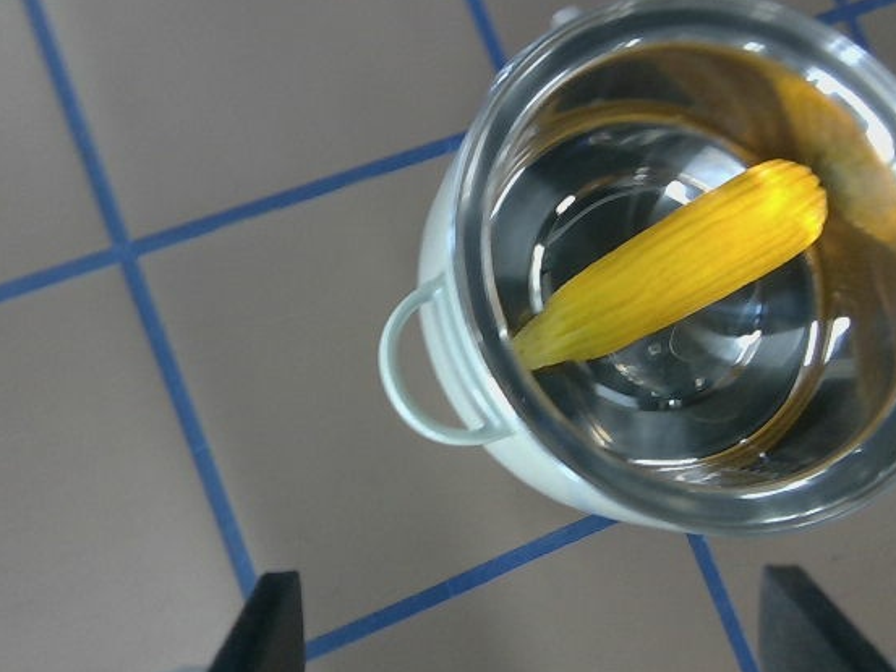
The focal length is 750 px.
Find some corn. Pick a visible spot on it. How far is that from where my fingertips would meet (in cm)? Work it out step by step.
Where the fingertips would meet: at (524, 585), depth ≈ 16.0 cm
Corn: at (747, 225), depth ≈ 35.4 cm
Ahead = object depth − fingertip depth = 35.4 − 16.0 = 19.4 cm
Right of the fingertips ≈ 12.0 cm
Down from the fingertips ≈ -10.0 cm
Straight-line distance = √(ahead² + right² + down²) = √(19.4² + 12.0² + (-10.0)²) = 24.9 cm
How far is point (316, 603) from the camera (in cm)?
39.2
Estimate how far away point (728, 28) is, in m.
0.331
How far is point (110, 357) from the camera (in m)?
0.400
